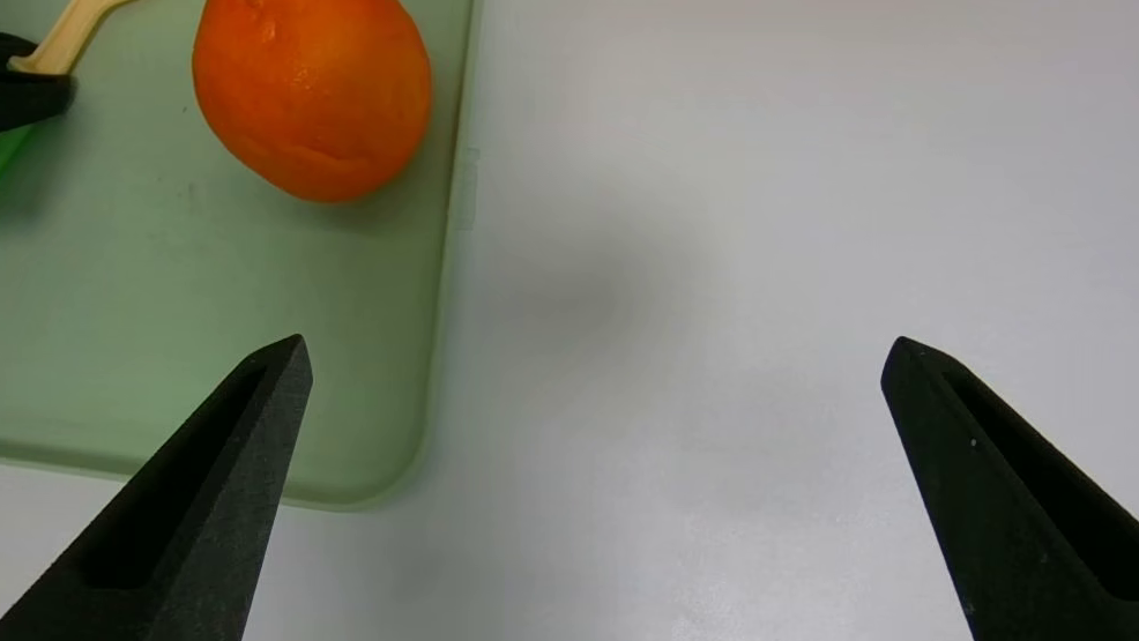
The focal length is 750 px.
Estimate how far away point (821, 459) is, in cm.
27.3
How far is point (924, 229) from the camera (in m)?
0.271
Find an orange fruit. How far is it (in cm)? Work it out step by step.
Position in the image: (310, 51)
Edge pixels: (195, 88), (431, 88)
Size in the image = 431 - 195 = 236 px
Physical size ≈ 7.2 cm
Distance = focal length * physical size / size in the image = 750 * 7.2 / 236 = 22.9 cm
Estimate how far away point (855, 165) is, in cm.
27.4
